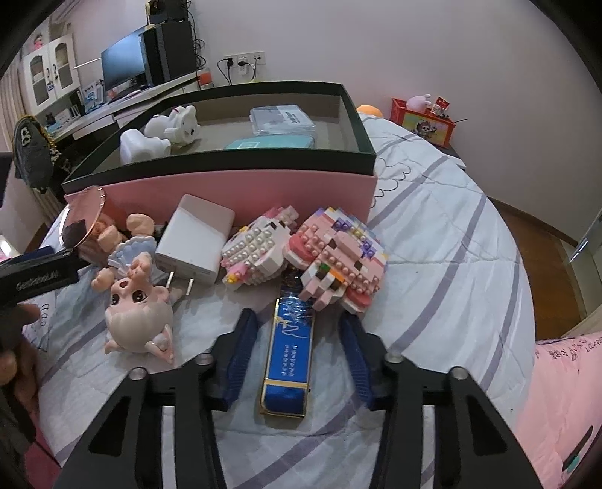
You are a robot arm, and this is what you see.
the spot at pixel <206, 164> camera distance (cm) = 12.4
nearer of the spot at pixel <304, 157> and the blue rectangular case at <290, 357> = blue rectangular case at <290, 357>
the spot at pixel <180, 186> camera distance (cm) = 13.4
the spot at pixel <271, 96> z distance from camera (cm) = 27.1
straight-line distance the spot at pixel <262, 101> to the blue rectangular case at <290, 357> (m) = 0.329
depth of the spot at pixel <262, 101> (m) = 0.278
